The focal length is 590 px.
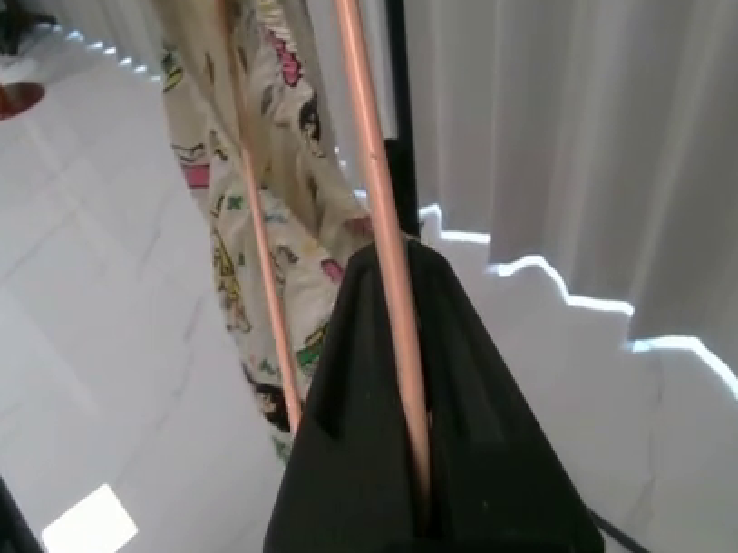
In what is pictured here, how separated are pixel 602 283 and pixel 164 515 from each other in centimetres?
113.3

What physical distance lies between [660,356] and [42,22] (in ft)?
11.40

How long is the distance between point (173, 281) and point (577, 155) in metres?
1.15

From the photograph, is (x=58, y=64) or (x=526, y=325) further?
(x=58, y=64)

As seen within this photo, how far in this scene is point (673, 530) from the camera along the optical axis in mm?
1101

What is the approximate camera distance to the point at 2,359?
5.194ft

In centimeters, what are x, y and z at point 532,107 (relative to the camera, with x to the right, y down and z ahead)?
(35.7, -37.0, 129.9)

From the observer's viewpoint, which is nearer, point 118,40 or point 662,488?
point 662,488

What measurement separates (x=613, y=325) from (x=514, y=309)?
0.23m

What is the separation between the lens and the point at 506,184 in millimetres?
1467

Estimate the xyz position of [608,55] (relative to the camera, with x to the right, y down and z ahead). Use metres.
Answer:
(0.443, -0.410, 1.100)

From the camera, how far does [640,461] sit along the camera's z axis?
1.20 m

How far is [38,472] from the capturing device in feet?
4.33

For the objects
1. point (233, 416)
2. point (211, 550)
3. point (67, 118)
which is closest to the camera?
point (211, 550)

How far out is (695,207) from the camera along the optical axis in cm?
115.3

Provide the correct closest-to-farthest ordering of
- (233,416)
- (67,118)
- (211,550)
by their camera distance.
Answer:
(211,550), (233,416), (67,118)

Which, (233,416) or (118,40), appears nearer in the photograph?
(233,416)

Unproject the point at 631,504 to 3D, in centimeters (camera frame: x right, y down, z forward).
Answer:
(50.4, 43.9, 114.0)

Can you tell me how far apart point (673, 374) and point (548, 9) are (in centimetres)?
82.2

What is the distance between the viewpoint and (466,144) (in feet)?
4.96

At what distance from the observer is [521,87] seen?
128.4 centimetres

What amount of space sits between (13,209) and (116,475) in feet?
4.17

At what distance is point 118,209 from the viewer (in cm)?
198.1
